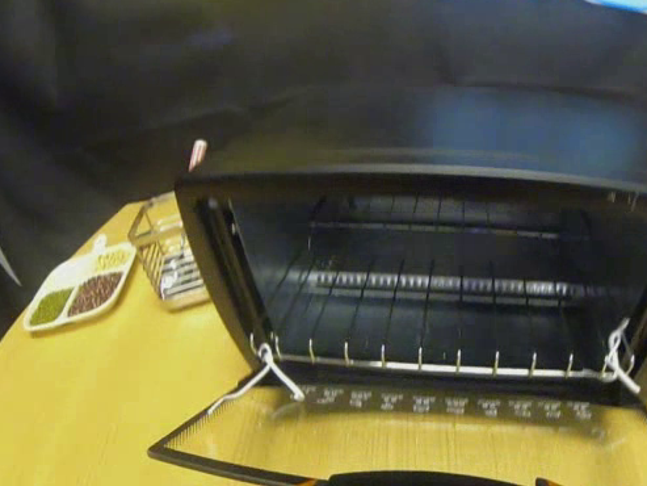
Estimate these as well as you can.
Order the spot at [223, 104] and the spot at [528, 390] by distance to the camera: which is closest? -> spot at [528, 390]
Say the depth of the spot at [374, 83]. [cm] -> 55.8
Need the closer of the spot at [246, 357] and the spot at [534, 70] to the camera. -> spot at [246, 357]
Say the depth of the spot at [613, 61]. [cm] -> 46.9
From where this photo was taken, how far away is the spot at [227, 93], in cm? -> 58.4
